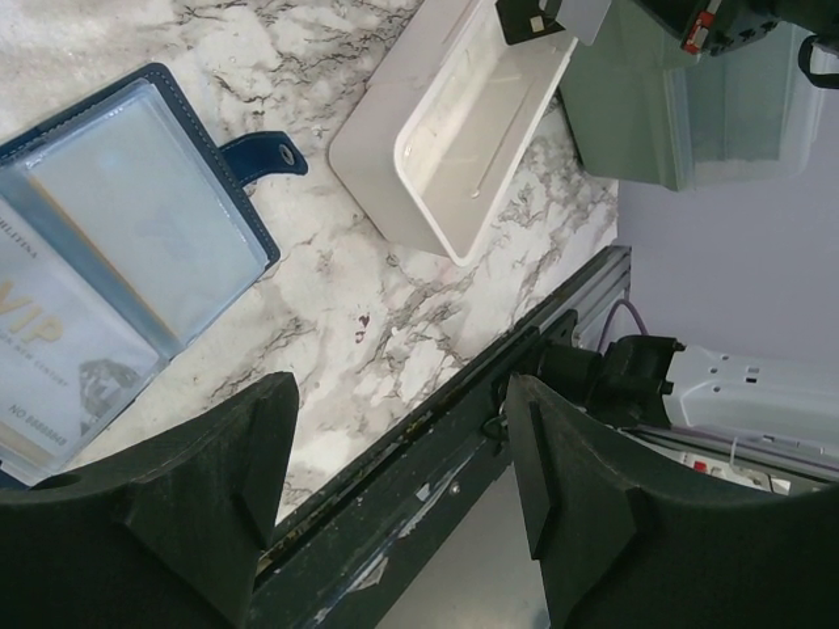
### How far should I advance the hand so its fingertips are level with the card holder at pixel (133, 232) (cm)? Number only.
7.9

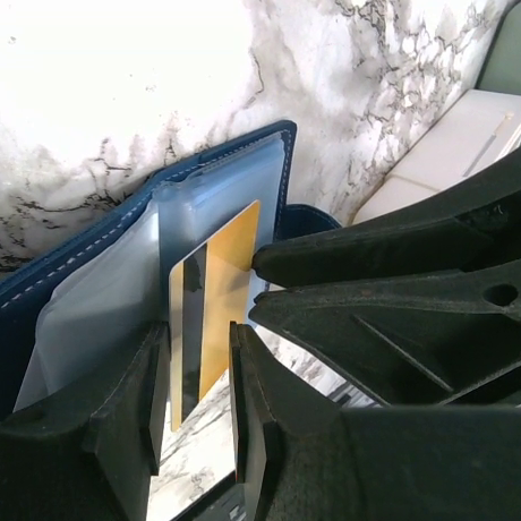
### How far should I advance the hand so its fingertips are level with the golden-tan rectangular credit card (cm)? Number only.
1.9

